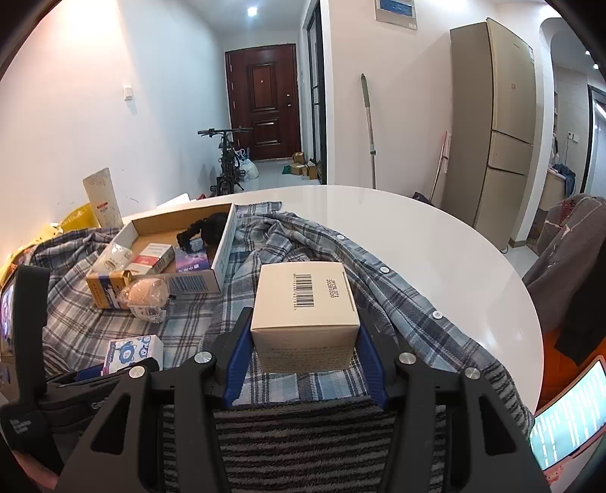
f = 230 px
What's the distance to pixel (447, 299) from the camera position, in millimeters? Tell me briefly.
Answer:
Pixel (447, 299) has a depth from the camera of 250 millimeters.
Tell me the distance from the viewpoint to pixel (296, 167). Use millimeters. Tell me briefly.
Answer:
Looking through the camera, pixel (296, 167) is about 3068 millimeters away.
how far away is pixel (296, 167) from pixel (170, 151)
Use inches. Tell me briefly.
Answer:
As the crow flies, pixel (170, 151) to pixel (296, 167) is 73.3 inches.
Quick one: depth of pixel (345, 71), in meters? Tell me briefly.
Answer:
The z-distance from the camera to pixel (345, 71) is 1.113 meters.
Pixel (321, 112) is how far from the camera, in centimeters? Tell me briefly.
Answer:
The depth of pixel (321, 112) is 217.5 centimeters.
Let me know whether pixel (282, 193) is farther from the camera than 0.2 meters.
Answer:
yes
